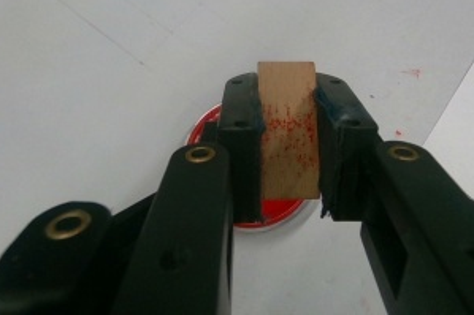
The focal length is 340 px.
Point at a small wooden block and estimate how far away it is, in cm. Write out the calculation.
Location: (286, 78)
Edges: (286, 63), (291, 199)
Size in the image = sqrt((291 - 286)^2 + (199 - 63)^2) = 136 px
Real size ≈ 4.2 cm
Distance from the camera = focal length * real size / size in the image = 340 * 4.2 / 136 = 10.5 cm
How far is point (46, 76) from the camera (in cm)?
22.9
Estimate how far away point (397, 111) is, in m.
0.21
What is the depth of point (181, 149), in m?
0.08
